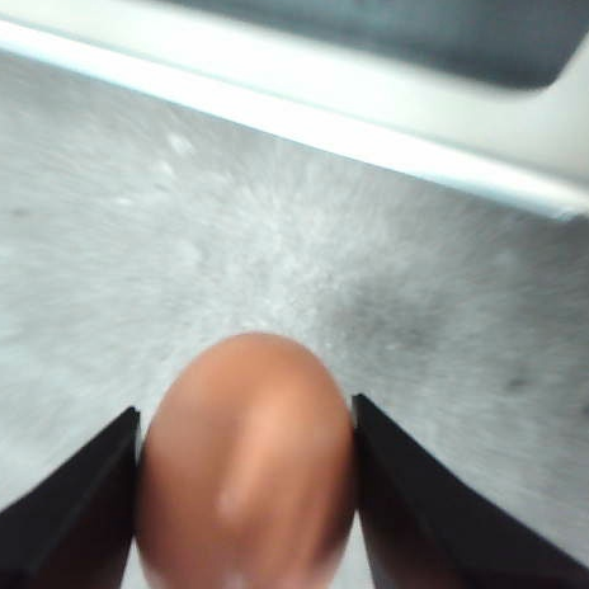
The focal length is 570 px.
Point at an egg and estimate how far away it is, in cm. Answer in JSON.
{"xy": [245, 496], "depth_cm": 8.8}
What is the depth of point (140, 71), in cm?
19.4
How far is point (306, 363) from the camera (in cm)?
10.9
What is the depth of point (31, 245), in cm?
22.8
